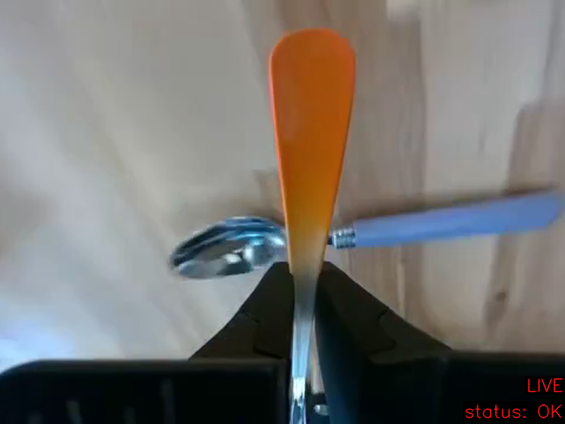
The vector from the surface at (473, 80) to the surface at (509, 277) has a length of 10.3 cm.
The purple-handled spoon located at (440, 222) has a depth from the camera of 16.3 cm.
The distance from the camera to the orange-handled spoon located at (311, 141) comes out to 7.8 cm.
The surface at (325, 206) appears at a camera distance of 8.4 cm.
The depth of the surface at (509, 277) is 18.6 cm.
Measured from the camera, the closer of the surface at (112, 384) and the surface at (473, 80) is the surface at (112, 384).
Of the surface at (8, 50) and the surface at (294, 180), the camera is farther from the surface at (8, 50).
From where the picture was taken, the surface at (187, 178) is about 15.9 cm away.
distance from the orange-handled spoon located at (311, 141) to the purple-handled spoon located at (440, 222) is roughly 10.6 cm
